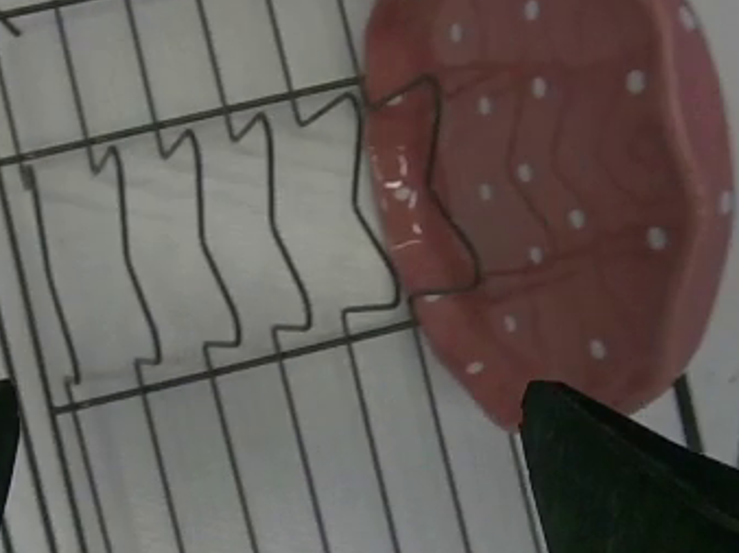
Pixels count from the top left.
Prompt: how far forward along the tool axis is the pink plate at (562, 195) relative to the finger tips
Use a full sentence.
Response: The approach-axis offset between the TCP and the pink plate is 12.0 centimeters.

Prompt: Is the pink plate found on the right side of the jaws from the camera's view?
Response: yep

